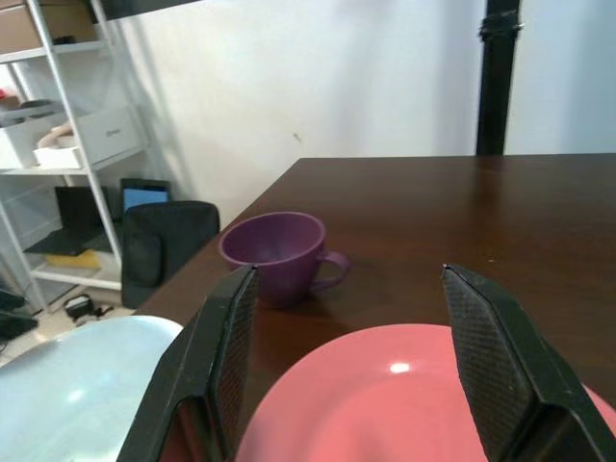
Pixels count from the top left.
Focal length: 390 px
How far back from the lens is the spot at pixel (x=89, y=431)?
24.2 cm.
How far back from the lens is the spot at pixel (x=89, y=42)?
105.3 cm.
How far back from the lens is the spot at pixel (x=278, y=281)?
30.7 cm.
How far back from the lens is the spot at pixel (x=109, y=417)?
24.9 cm.
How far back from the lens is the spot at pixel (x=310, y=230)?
35.8 cm.
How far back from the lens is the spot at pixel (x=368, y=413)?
22.6 cm.
